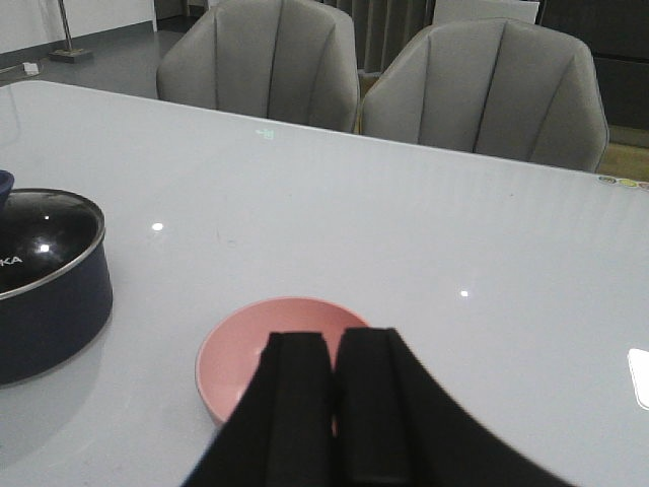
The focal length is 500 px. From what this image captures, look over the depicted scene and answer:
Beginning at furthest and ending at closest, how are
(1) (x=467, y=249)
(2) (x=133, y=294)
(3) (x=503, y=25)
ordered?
1. (3) (x=503, y=25)
2. (1) (x=467, y=249)
3. (2) (x=133, y=294)

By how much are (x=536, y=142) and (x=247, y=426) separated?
41.24 inches

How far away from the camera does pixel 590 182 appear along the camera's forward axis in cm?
76.2

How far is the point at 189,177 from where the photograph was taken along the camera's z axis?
717 mm

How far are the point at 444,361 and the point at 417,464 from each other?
38.5 centimetres

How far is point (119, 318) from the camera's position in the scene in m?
0.459

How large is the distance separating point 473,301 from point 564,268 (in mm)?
137

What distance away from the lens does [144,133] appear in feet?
2.778

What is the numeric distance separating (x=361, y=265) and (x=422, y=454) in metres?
0.482

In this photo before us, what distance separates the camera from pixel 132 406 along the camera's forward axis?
1.250 feet

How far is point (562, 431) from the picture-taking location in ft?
1.254

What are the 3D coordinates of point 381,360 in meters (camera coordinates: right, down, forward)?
(0.012, 0.025, 0.097)

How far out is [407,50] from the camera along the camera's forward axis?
3.469 feet

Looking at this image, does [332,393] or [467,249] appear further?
[467,249]

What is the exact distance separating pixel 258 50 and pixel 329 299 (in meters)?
0.854

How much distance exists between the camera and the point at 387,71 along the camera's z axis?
1.054m

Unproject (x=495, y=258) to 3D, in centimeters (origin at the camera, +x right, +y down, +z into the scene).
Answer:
(20.1, 3.0, 57.8)

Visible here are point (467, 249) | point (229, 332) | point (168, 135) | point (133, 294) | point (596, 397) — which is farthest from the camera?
point (168, 135)

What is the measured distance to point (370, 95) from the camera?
1.043 meters

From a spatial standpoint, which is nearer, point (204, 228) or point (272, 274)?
point (272, 274)

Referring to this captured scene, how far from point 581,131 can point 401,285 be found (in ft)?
1.976

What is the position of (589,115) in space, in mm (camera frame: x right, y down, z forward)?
(484, -211, 909)

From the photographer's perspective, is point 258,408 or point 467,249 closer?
point 258,408
